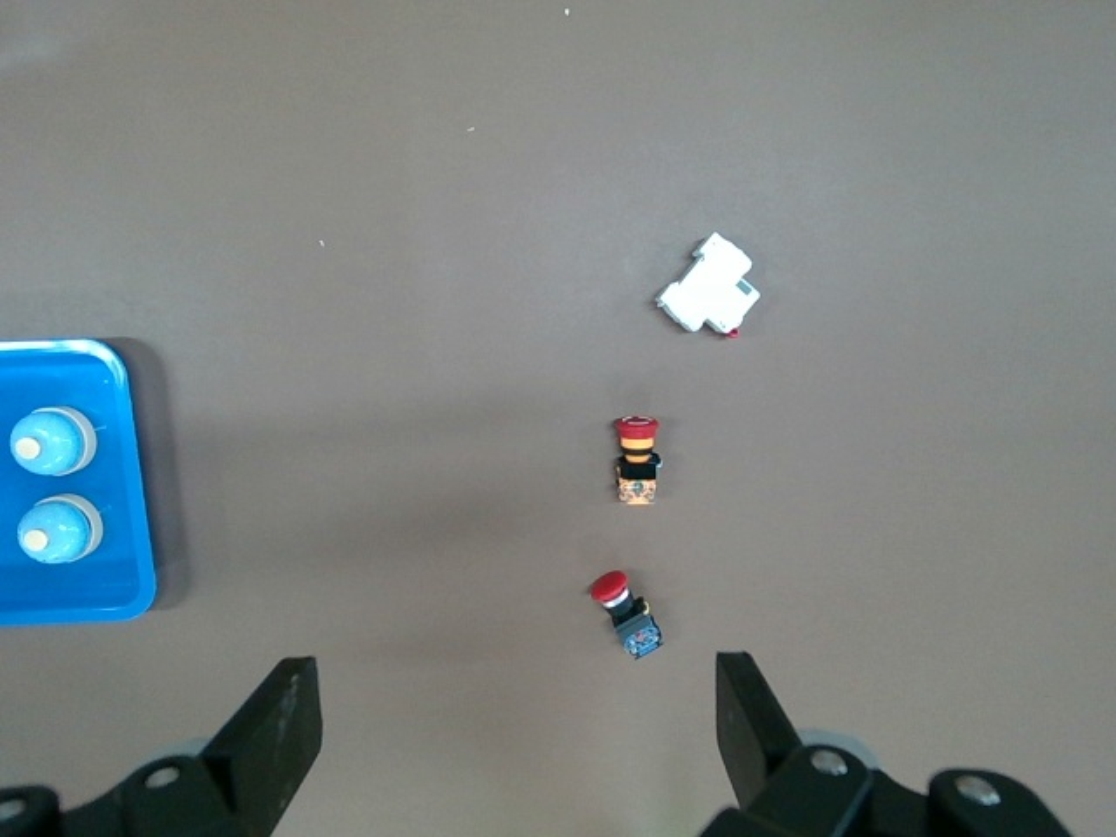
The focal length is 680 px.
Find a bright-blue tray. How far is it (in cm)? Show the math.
Pixel: (107, 585)
Endpoints: (78, 340), (78, 621)
Size in pixels = 621 − 340 = 281 px
Real size ≈ 26.6 cm
Depth = focal length × real size / size in pixels = 680 × 26.6 / 281 = 64.4 cm
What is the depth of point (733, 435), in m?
0.635
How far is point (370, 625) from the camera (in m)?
0.663
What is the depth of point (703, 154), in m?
0.596
